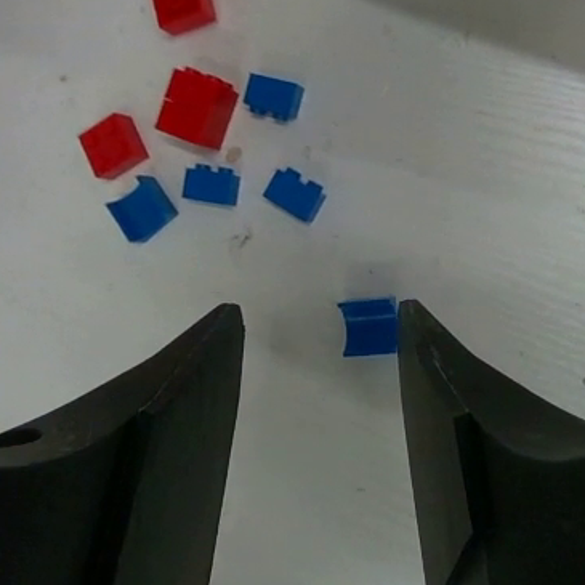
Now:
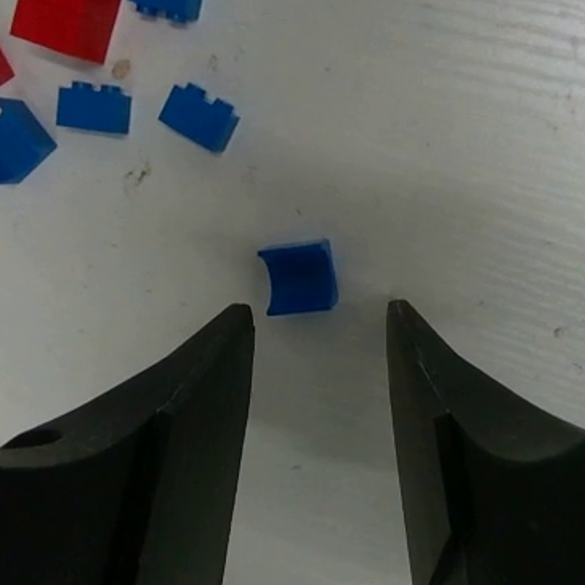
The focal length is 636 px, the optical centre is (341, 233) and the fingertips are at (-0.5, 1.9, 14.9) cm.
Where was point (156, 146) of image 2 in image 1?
[257, 216]
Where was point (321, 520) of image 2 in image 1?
[379, 536]
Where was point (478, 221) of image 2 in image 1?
[519, 285]
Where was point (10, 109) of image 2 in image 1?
[145, 184]
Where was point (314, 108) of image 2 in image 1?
[387, 189]
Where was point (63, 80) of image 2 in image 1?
[189, 163]
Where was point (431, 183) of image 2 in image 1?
[481, 252]
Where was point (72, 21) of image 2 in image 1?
[200, 118]
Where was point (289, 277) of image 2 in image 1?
[361, 325]
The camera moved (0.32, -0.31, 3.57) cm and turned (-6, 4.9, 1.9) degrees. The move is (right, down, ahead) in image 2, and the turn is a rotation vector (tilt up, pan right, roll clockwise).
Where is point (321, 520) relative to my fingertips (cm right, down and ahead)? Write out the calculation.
Same point in image 1: (379, 536)
Lens distortion: small
Without the rotation = (379, 536) rotated by (6, -4.9, -1.9) degrees = (333, 457)
Disparity in y = 457 − 520 = -63 px
Pixels from centre = 457 − 233 = 224 px
Depth = (focal length × move down − pixels from centre × move ahead) ÷ disparity = (636 × (-0.31) − 224 × 3.57) ÷ (-63) = (-197.16 − 799.68) ÷ (-63) = -996.84 ÷ (-63) = 15.8 cm
Right of the camera = (x − centre x) × depth ÷ focal length = (321 − 341) × 15.8 ÷ 636 = -0.5 cm
Down from the camera = (y − centre y) × depth ÷ focal length = (520 − 233) × 15.8 ÷ 636 = 7.1 cm
Offset = (right, down, depth) − fingertips = (-0.5, 7.1, 15.8) − (-0.5, 1.9, 14.9) = (0.0, 5.2, 0.9) cm
Between the fingers? no
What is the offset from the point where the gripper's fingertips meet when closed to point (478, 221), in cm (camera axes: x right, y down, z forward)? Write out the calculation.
Same point in image 1: (519, 285)
Lens distortion: small
Without the rotation = (519, 285) rotated by (6, -4.9, -1.9) degrees = (462, 213)
Disparity in x = 462 − 478 = -16 px
Pixels from centre = 462 − 341 = 121 px
Depth = (focal length × move right − pixels from centre × move ahead) ÷ disparity = (636 × 0.32 − 121 × 3.57) ÷ (-16) = (203.52 − 431.97) ÷ (-16) = -228.45 ÷ (-16) = 14.3 cm
Right of the camera = (x − centre x) × depth ÷ focal length = (478 − 341) × 14.3 ÷ 636 = 3.1 cm
Down from the camera = (y − centre y) × depth ÷ focal length = (221 − 233) × 14.3 ÷ 636 = -0.3 cm
Offset = (right, down, depth) − fingertips = (3.1, -0.3, 14.3) − (-0.5, 1.9, 14.9) = (3.6, -2.2, -0.6) cm
Between the fingers? no
